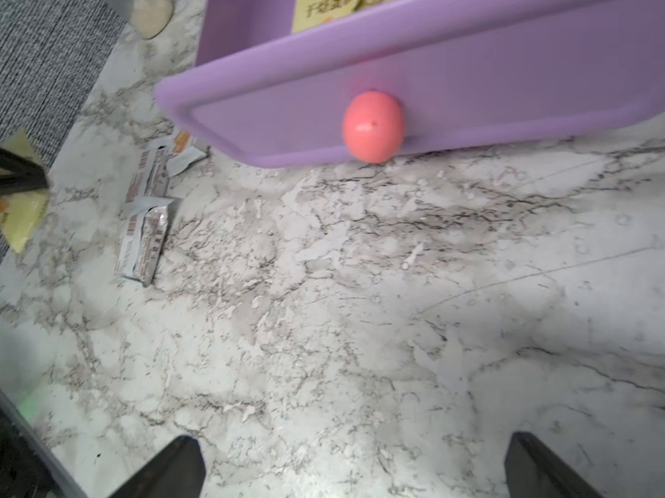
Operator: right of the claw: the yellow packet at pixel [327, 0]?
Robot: No.
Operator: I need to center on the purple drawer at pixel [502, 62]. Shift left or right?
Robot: Right.
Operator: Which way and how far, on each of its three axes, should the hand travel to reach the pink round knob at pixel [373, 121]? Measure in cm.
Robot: 0.6 centimetres to the right, then 7.8 centimetres up, then 6.6 centimetres forward.
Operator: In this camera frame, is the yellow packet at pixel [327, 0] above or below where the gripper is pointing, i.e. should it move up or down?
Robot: Up.
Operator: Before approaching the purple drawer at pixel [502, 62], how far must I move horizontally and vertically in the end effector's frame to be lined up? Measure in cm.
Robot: 4.4 centimetres to the right, then 9.5 centimetres up.
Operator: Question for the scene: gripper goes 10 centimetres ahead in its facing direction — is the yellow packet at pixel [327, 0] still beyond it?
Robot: Yes.
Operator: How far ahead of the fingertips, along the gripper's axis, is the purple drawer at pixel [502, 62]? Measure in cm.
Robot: 5.2 centimetres.
